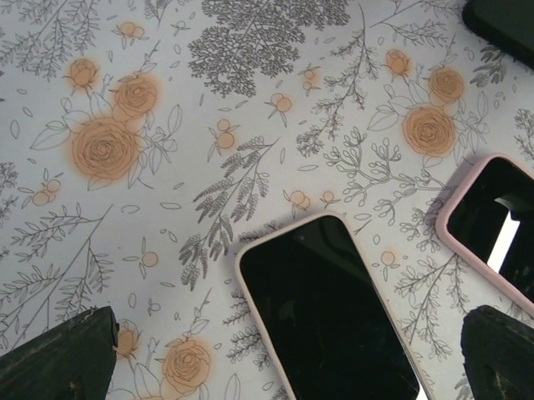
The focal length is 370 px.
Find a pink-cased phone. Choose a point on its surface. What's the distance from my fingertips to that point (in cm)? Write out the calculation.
Where the fingertips would meet: at (288, 328), depth ≈ 9.5 cm
Pink-cased phone: at (327, 307), depth ≈ 21.5 cm
Ahead = object depth - fingertip depth = 21.5 - 9.5 = 12.0 cm
Right of the fingertips ≈ 2.5 cm
Down from the fingertips ≈ 3.1 cm
Straight-line distance = √(ahead² + right² + down²) = √(12.0² + 2.5² + 3.1²) = 12.6 cm
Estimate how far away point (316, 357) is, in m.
0.209
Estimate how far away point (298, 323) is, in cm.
21.1
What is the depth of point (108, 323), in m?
0.092
